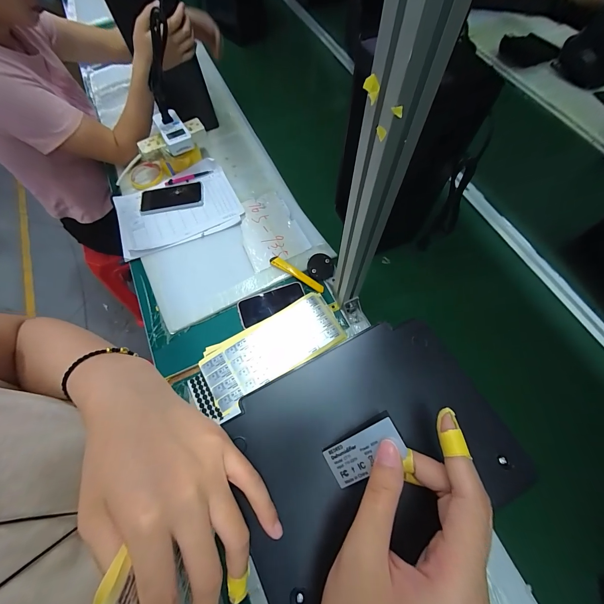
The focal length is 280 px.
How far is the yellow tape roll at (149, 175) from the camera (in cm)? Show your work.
Opposite edges: (130, 175), (164, 175)
True size parallel to the image plane ~ 9.3 cm
Size in pixels = 164 - 130 = 34 px
Depth = focal length * true size / size in pixels = 280 * 9.3 / 34 = 76.6 cm
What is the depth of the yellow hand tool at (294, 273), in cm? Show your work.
Opposite edges: (270, 258), (323, 290)
True size parallel to the image plane ~ 13.9 cm
Size in pixels = sqrt((323 - 270)**2 + (290 - 258)**2) = 62 px
Depth = focal length * true size / size in pixels = 280 * 13.9 / 62 = 62.8 cm
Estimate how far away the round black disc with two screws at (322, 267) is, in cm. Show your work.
Opposite edges: (320, 253), (320, 282)
True size parallel to the image plane ~ 6.7 cm
Size in pixels = 282 - 253 = 29 px
Depth = focal length * true size / size in pixels = 280 * 6.7 / 29 = 64.7 cm
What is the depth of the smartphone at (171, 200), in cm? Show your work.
Opposite edges: (140, 202), (202, 193)
True size parallel to the image plane ~ 16.4 cm
Size in pixels = sqrt((202 - 140)**2 + (202 - 193)**2) = 63 px
Depth = focal length * true size / size in pixels = 280 * 16.4 / 63 = 72.9 cm
